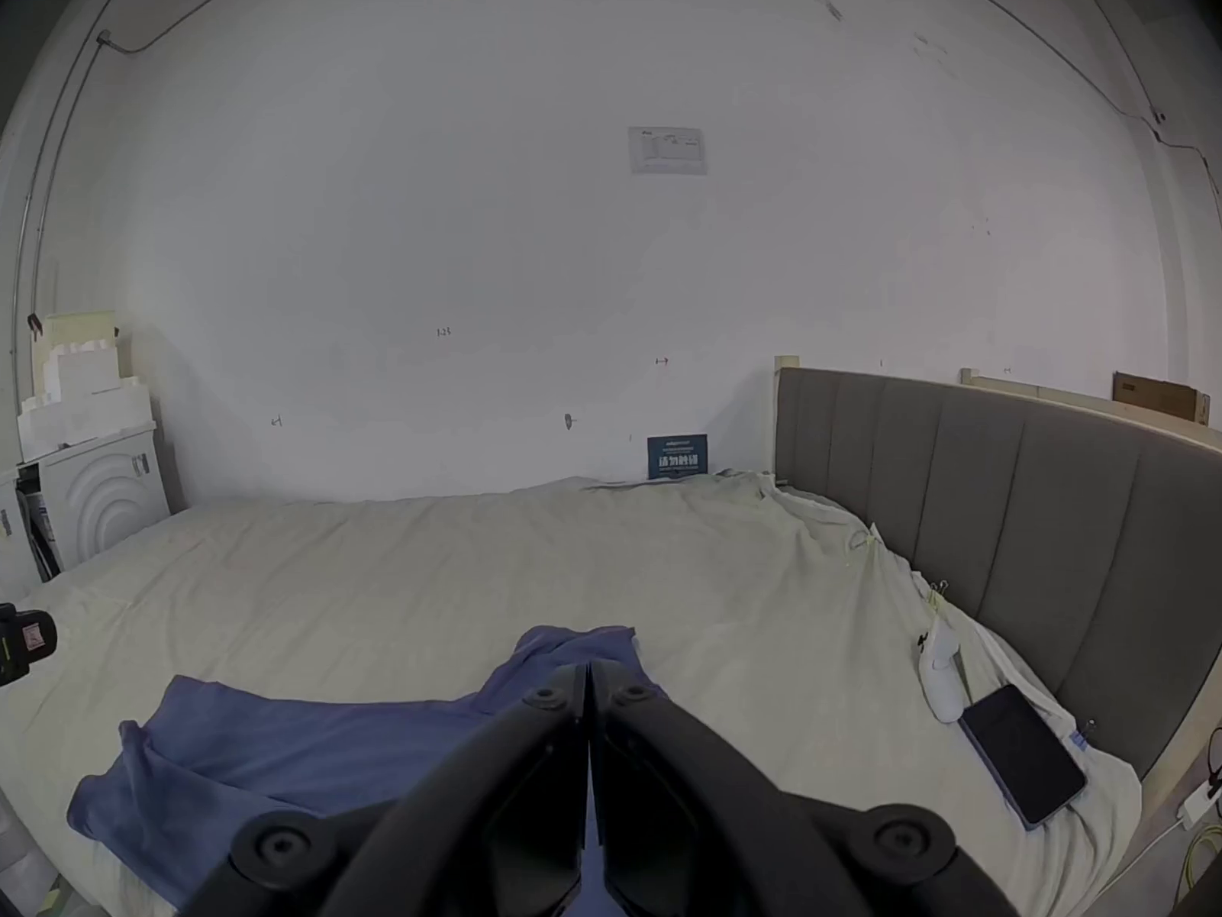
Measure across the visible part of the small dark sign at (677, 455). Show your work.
True span ≈ 17.5 cm
Endpoints: (648, 457), (707, 455)
Span in the image = √((707 - 648)² + (457 - 455)²) = 59 px
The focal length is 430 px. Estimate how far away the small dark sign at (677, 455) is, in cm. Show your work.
Distance = focal length · true span / span in the image = 430 · 17.5 / 59 = 127.5 cm
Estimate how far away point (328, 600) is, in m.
0.606
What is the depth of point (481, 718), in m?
0.387
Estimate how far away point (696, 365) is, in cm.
117.7
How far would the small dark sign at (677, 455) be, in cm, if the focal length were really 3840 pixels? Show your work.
Distance = focal length · true span / span in the image = 3840 · 17.5 / 59 = 1139.0 cm
